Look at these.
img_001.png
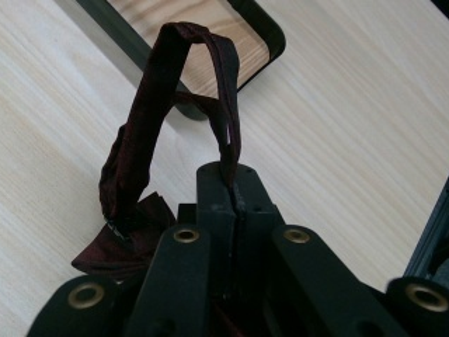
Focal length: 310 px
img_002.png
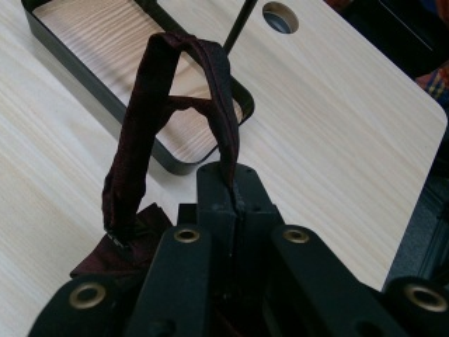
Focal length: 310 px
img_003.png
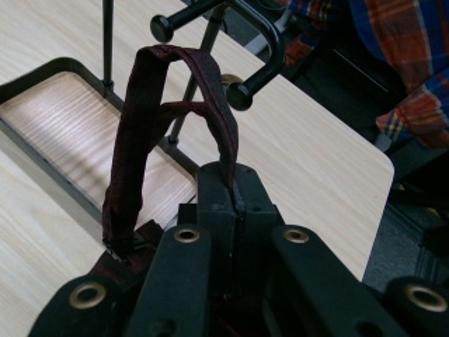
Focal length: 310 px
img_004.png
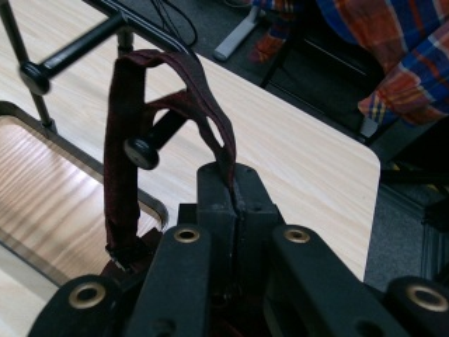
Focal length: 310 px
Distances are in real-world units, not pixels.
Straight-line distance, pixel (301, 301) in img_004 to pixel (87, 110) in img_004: 12.6 in.
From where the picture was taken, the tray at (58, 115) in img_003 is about 11.4 in away.
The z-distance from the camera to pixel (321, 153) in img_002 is 12.7 in.
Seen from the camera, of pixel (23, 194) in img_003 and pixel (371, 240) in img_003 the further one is pixel (371, 240) in img_003.
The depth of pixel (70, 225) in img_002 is 8.4 in.
